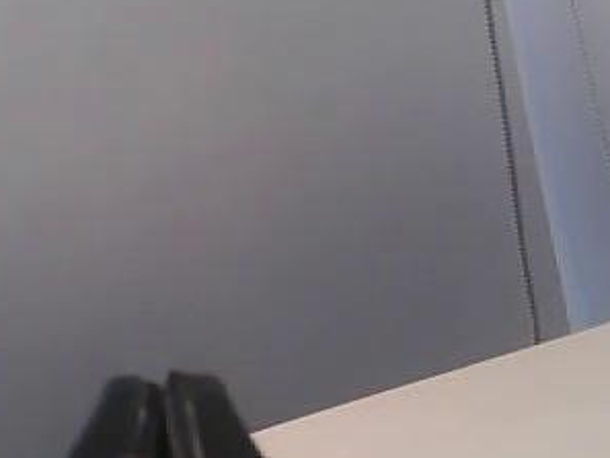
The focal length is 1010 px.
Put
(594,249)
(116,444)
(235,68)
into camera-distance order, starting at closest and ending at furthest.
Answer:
(116,444), (235,68), (594,249)

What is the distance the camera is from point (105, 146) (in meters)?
0.895

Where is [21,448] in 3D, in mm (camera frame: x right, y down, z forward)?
(-266, 207, 941)

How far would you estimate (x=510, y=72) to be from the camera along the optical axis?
0.986 meters

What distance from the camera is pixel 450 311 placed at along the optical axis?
1033 mm

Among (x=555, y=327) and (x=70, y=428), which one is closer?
(x=70, y=428)

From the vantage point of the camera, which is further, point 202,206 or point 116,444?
point 202,206

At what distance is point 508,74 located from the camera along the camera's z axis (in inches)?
38.85

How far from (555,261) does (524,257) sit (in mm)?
32

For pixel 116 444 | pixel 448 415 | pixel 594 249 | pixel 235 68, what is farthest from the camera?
pixel 594 249

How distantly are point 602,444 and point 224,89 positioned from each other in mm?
462

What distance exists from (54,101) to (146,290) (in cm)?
19.8

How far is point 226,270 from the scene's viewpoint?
958 mm

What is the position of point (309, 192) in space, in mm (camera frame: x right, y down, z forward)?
(4, -35, 963)

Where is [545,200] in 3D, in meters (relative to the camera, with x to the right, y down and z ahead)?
(0.228, -0.029, 1.016)

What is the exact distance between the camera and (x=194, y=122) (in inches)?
36.02

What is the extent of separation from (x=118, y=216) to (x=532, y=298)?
0.426 metres

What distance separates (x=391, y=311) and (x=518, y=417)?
1.193 feet

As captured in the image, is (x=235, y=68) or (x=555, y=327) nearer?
(x=235, y=68)

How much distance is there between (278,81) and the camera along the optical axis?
930 mm

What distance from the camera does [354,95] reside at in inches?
37.54

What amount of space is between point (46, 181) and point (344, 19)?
1.018ft

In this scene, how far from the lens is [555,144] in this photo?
0.991 metres
